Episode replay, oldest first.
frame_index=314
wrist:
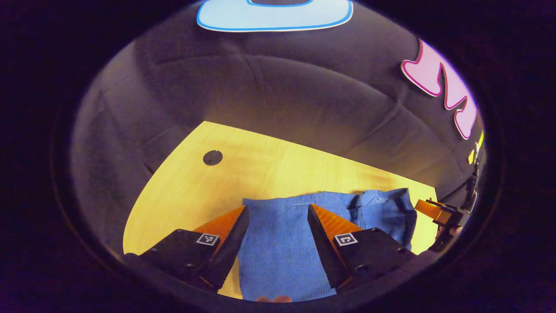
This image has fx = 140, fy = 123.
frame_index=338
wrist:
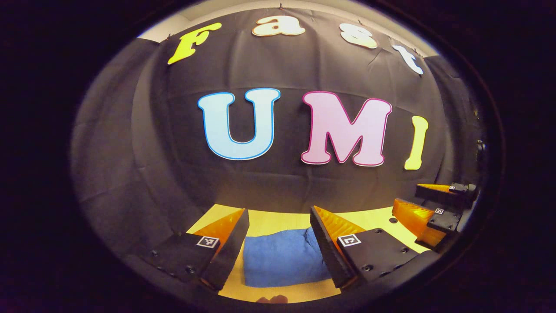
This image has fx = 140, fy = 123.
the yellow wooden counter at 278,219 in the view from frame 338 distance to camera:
56.5 cm
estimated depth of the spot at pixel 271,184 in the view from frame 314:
35.5 cm
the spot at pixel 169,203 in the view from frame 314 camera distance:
28.0 cm
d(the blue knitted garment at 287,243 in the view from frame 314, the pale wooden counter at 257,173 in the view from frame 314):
21.6 cm
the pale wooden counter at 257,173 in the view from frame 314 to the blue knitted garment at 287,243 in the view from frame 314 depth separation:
13.6 cm
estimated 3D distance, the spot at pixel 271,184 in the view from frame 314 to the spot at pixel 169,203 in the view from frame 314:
29.8 cm
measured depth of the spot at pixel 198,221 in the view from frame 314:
26.8 cm
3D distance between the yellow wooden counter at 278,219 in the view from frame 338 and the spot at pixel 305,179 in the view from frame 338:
24.1 cm
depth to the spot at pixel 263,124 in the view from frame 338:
46.4 cm
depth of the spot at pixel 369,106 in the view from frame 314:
20.6 cm
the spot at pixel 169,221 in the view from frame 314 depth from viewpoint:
24.8 cm
